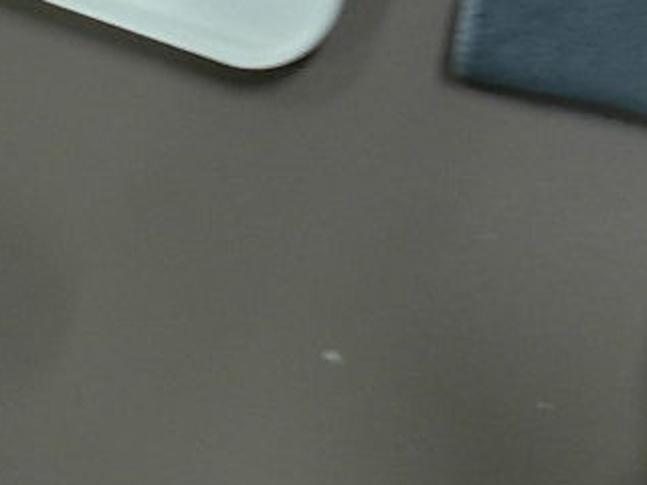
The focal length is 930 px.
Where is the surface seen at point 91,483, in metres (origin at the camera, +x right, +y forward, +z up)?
(-0.098, 0.392, -0.102)

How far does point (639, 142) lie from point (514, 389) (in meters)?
0.106

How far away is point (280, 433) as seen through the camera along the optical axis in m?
0.381

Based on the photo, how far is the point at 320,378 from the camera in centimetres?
38.0

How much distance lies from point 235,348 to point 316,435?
0.158 ft

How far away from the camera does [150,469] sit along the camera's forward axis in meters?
0.389

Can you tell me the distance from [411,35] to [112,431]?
205mm

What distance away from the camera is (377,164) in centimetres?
37.7

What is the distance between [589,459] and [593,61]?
0.151 meters

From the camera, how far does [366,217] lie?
0.377 metres

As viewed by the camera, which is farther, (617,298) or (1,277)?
(1,277)

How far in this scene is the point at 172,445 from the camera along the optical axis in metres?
0.388

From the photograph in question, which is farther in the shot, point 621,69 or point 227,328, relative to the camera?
point 227,328

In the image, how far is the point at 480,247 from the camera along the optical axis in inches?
14.61

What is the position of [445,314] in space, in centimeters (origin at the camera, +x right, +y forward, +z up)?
(4.8, 37.3, -2.8)

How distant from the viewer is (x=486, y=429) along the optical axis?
37.0 centimetres

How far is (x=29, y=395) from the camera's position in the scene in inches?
15.60

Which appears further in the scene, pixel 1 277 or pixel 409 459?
pixel 1 277

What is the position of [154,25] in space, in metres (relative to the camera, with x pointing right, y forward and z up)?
(-0.070, 0.384, 0.090)

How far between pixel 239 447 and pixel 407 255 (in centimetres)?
10.5

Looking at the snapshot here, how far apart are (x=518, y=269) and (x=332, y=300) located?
0.243 feet
